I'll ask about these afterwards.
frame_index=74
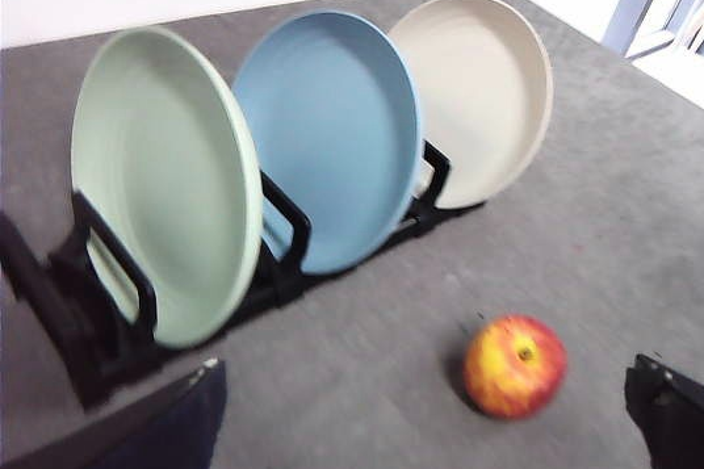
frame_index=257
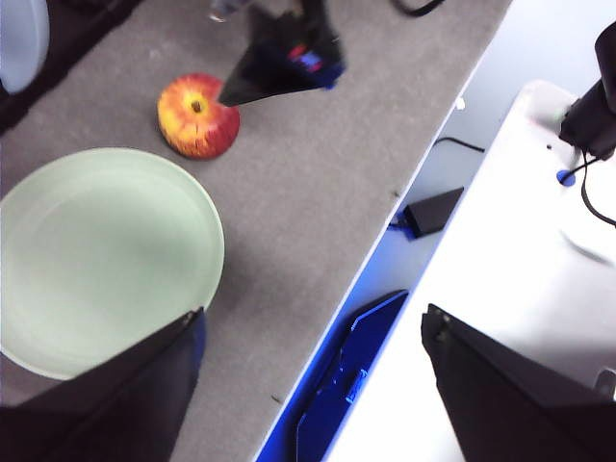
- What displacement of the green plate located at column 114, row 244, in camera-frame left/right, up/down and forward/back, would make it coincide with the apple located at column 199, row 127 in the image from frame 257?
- 3.2 inches to the right / 4.0 inches up / 0.6 inches back.
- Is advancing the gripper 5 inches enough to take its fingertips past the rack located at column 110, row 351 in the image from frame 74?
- No.
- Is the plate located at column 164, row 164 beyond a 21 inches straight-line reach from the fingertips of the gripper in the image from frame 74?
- No.
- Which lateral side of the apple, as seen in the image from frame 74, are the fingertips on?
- Left.
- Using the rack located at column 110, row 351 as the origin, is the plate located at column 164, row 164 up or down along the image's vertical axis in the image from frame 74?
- Up.
